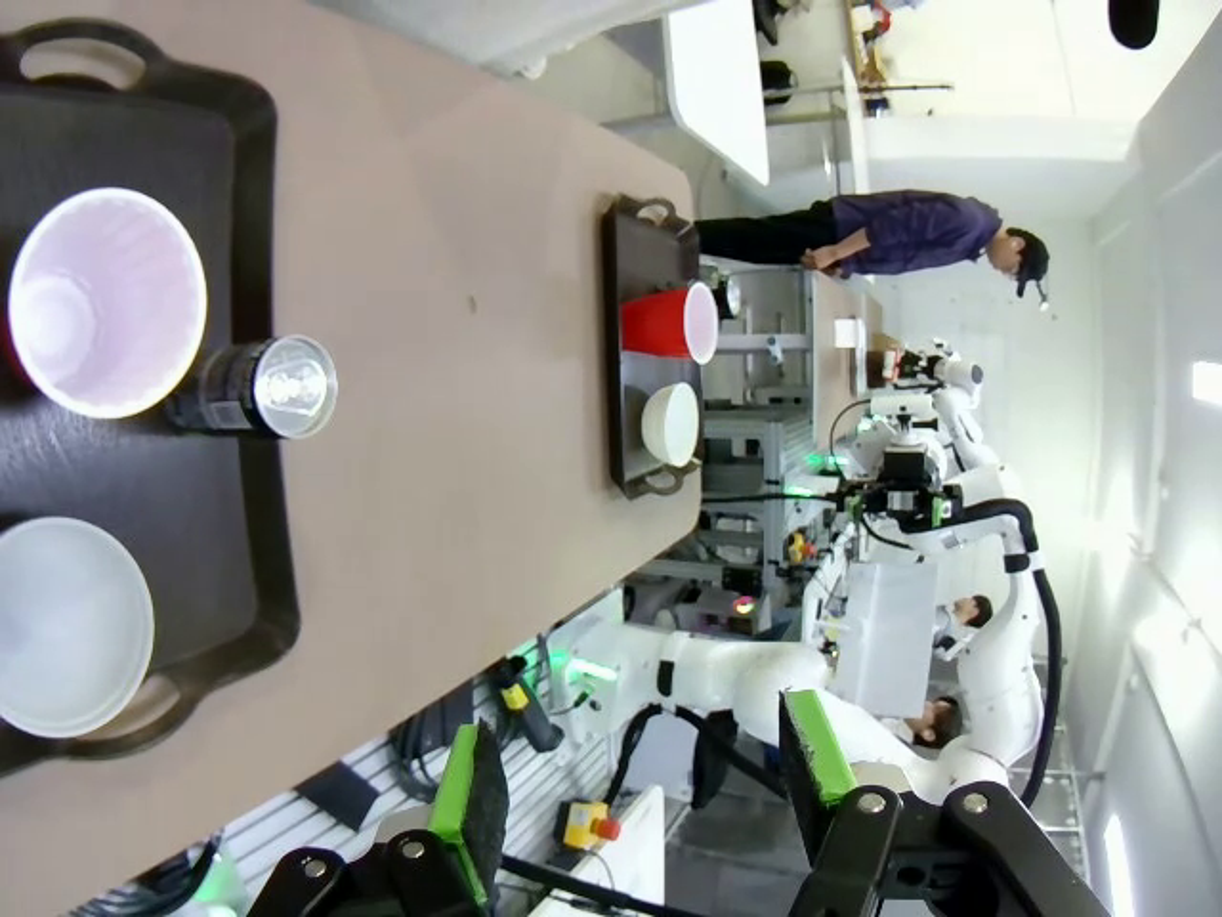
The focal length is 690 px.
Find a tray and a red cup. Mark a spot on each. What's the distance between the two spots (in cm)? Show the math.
Tray: pixel (193, 505), depth ≈ 41.6 cm
Red cup: pixel (673, 323), depth ≈ 94.1 cm
Offset in the image plane ≈ 44.3 cm
Depth offset = 94.1 − 41.6 = 52.5 cm
Distance = √(offset in the image plane² + depth offset²) = √(44.3² + 52.5²) = 68.7 cm
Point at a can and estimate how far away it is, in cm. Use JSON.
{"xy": [264, 381], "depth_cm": 35.9}
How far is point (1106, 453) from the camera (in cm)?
427.9
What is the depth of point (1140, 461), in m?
3.656
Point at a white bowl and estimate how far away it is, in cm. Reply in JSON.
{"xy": [73, 591], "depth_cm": 31.9}
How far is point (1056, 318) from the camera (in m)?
4.417
